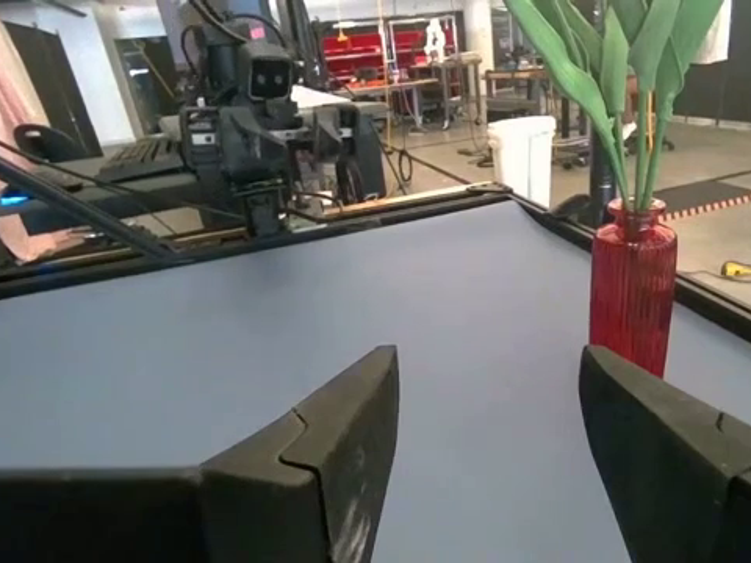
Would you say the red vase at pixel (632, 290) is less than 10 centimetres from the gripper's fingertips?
No
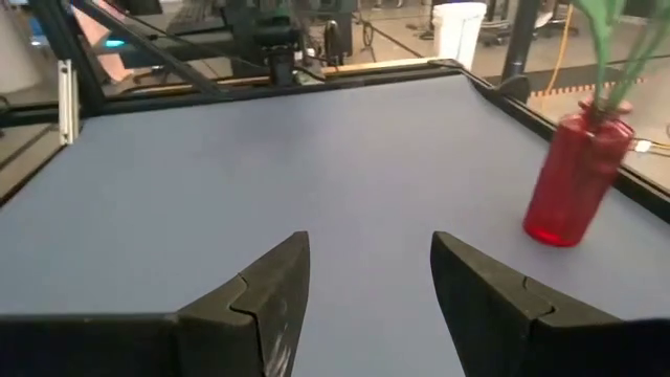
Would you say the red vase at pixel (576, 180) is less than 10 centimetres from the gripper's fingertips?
No
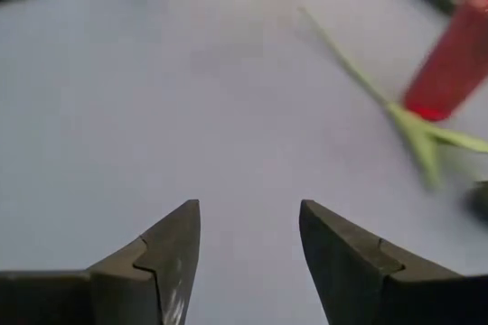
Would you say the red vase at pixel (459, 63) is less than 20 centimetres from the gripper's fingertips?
No
